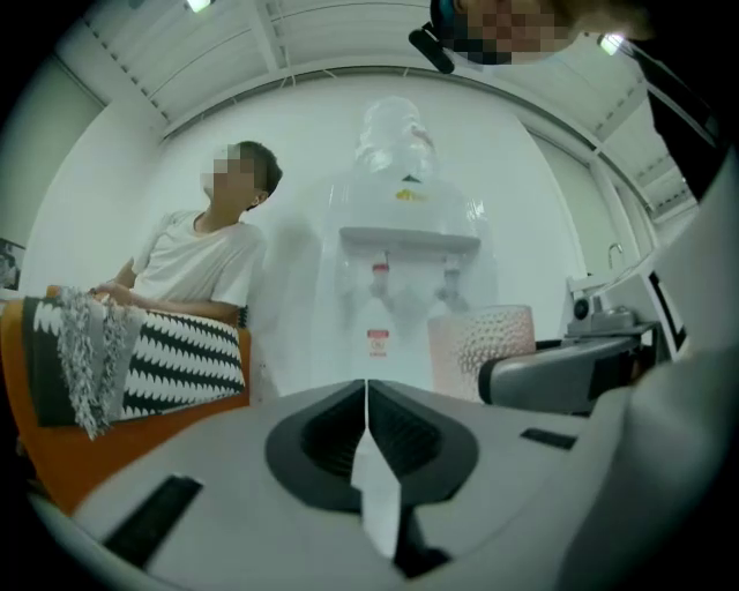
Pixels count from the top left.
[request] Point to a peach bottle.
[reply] Not in this picture.
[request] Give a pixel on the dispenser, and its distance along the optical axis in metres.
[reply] (x=404, y=266), 0.287 m
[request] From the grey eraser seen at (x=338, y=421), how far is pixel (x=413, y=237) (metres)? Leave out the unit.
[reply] Grey eraser not found.
